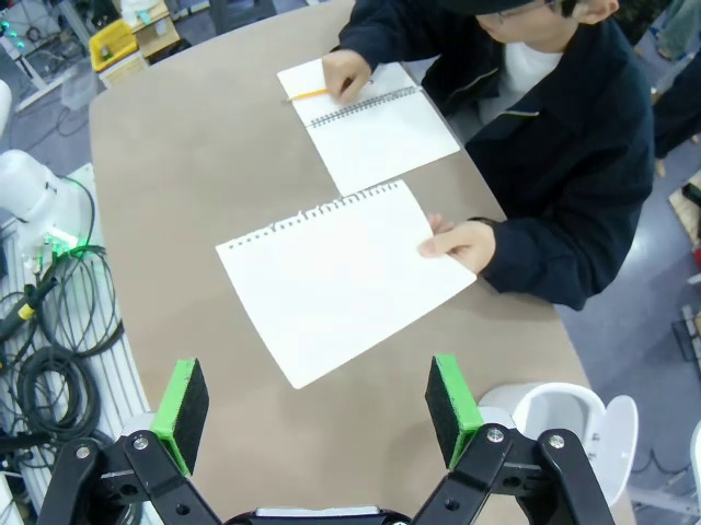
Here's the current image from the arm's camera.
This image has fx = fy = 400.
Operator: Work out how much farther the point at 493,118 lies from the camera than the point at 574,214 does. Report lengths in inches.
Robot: approximately 4.9 inches
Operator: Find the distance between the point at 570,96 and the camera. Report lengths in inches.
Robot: approximately 17.2 inches
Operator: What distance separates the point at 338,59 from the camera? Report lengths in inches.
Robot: approximately 22.3 inches
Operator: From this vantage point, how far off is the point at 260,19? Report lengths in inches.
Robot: approximately 72.6 inches
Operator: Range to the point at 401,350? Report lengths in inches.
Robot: approximately 20.4 inches
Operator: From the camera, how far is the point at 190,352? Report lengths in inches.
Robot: approximately 20.3 inches
